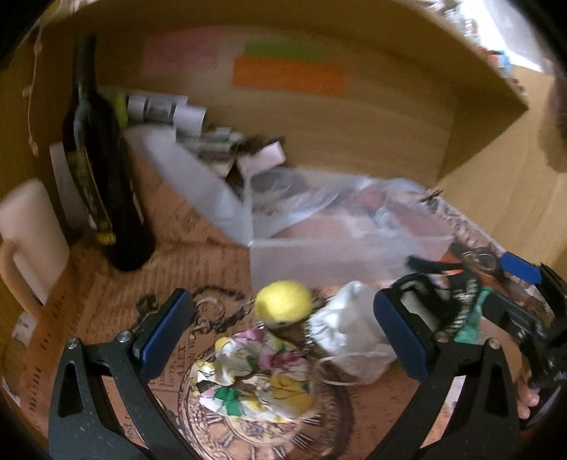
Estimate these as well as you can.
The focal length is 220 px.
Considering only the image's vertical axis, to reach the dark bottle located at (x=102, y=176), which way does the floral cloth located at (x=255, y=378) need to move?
Up
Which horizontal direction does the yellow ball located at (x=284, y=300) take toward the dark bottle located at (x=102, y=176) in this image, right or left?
Left
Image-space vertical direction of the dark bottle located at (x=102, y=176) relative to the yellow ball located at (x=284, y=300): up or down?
Up
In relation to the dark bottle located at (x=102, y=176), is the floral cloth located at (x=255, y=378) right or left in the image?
Right
